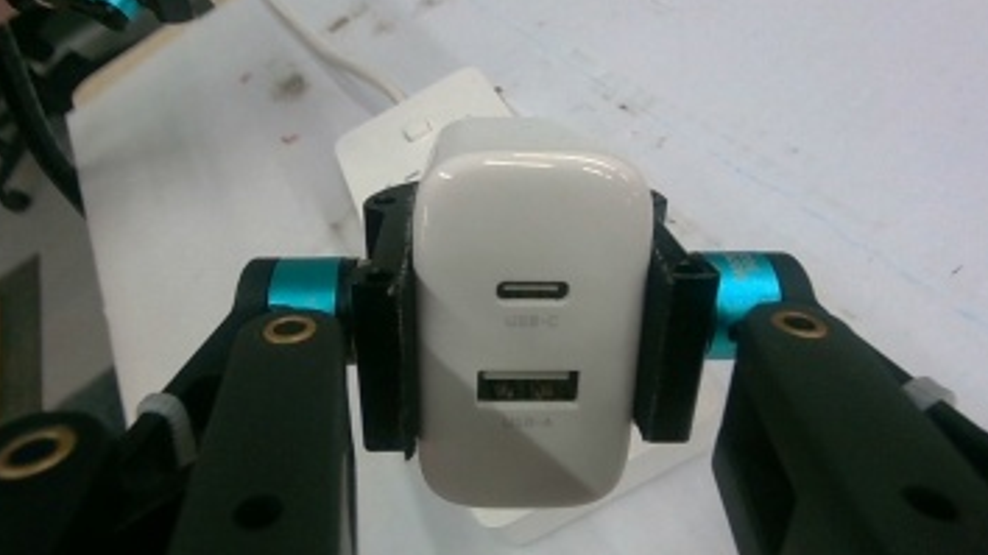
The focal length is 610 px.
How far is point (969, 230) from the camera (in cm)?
21.6
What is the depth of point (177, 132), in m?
0.438
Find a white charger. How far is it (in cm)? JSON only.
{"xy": [531, 224], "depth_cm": 8.6}
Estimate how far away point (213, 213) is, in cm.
37.1
